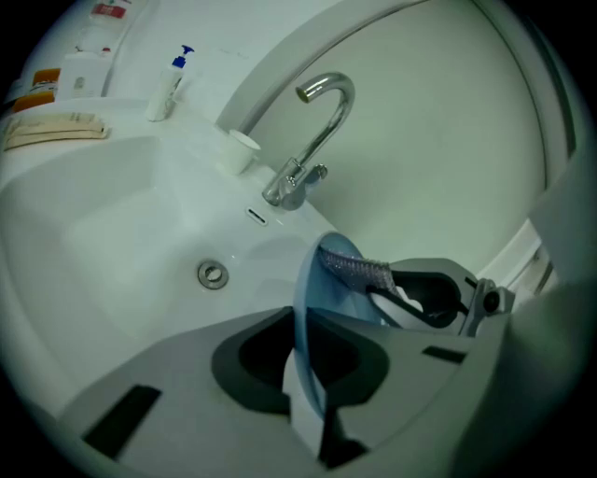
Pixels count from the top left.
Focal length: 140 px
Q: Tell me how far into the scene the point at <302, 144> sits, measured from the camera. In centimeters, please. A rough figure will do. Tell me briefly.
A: Estimated at 42 centimeters.
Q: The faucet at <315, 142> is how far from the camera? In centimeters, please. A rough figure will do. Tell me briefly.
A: Around 24 centimeters.
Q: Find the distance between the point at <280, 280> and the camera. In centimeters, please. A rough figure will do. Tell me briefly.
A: It's about 34 centimeters away.
